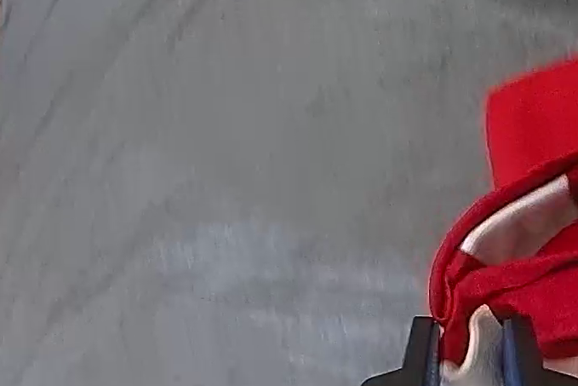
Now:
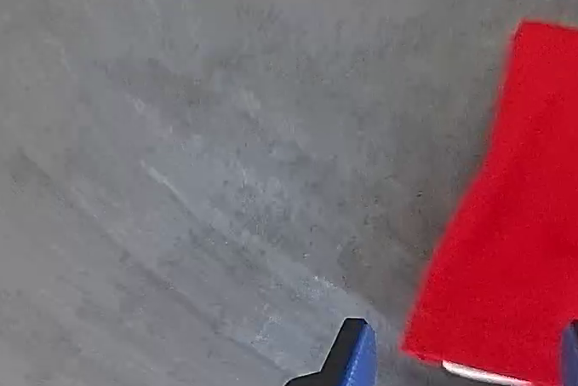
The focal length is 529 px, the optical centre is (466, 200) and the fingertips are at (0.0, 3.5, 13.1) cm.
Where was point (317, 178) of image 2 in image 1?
[400, 307]
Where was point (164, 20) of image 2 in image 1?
[249, 245]
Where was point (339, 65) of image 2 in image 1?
[379, 210]
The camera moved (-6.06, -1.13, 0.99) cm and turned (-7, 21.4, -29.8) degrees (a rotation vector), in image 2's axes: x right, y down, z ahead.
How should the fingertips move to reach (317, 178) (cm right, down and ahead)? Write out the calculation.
Match in image 1: (400, 307)
Lens distortion: small
Corrected for the turn = (400, 307) rotated by (7, -21.4, 29.8) degrees = (155, 146)
Disparity in x = 155 - 317 = -162 px
Pixels from centre = 155 - 466 = -311 px
Depth = (focal length * move right - pixels from centre * move ahead) / disparity = (529 * (-6.06) - (-311) * 0.99) / (-162) = (-3205.74 - (-307.89)) / (-162) = -2897.85 / (-162) = 17.9 cm
Right of the camera ≈ -5.2 cm
Down from the camera ≈ -0.8 cm
Offset = (right, down, depth) - fingertips = (-5.2, -0.8, 17.9) - (0.0, 3.5, 13.1) = (-5.2, -4.3, 4.8) cm
Would the fingertips close on that exact spot? no
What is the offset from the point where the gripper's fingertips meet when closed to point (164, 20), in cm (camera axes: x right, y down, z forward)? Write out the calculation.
Match in image 1: (249, 245)
Lens distortion: too large to triangulate
Depth ≈ 20.0 cm
Right of the camera ≈ -13.6 cm
Down from the camera ≈ -8.1 cm
Offset = (right, down, depth) - fingertips = (-13.6, -8.1, 20.0) - (0.0, 3.5, 13.1) = (-13.6, -11.6, 6.9) cm
Would the fingertips close on that exact spot? no
